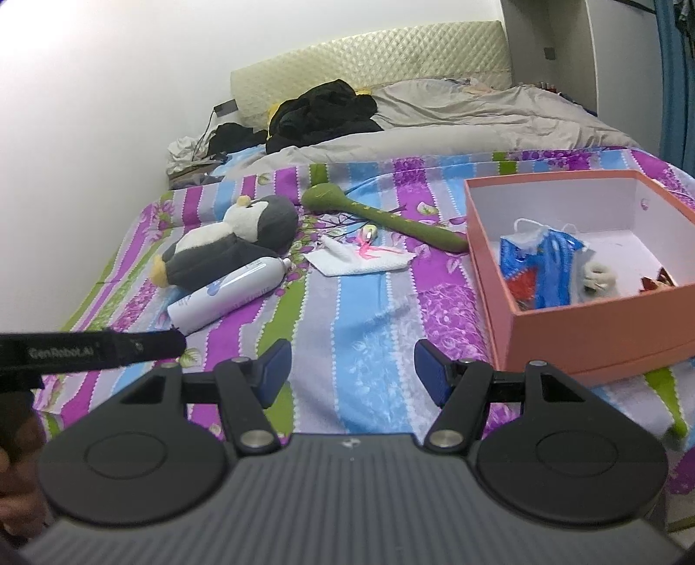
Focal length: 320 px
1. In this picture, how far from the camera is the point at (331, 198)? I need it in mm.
722 millimetres.
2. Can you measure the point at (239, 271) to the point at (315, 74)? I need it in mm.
1730 millimetres.
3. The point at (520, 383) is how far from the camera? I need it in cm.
8.0 centimetres.
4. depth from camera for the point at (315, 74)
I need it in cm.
175.3 centimetres.
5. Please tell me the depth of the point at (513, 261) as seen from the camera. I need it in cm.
34.0 centimetres.
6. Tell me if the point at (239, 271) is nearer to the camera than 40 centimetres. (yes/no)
No.
